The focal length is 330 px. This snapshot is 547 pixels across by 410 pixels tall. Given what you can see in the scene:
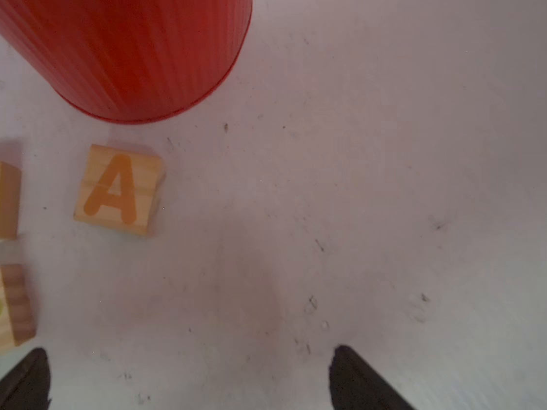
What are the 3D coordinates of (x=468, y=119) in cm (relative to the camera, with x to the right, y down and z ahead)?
(7.7, -3.4, 15.8)

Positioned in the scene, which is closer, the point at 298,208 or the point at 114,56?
the point at 114,56

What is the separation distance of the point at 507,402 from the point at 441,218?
62 mm

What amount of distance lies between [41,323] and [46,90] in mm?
100

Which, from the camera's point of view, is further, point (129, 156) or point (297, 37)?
point (297, 37)

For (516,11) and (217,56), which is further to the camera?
(516,11)

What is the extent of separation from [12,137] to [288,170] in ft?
0.422

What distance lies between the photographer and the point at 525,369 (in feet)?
0.483

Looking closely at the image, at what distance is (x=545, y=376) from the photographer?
0.148 meters

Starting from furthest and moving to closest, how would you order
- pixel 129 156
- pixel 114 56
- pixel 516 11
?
pixel 516 11, pixel 129 156, pixel 114 56

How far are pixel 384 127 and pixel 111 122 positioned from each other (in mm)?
120

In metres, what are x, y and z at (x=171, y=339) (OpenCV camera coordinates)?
(-0.042, 0.050, 0.130)

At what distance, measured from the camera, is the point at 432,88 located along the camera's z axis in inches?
6.21

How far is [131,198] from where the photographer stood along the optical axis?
0.398 feet

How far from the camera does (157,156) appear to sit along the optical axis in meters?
0.125

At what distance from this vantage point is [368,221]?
14.7 cm

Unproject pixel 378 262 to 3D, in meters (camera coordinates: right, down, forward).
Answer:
(0.039, 0.020, 0.145)

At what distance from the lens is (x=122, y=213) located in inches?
4.73

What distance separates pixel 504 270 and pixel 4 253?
0.668 feet

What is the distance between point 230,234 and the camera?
13.8 centimetres

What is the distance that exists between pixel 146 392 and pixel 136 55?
11.8cm

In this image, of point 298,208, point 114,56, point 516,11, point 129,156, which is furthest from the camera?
point 516,11

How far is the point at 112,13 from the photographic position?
7.6cm
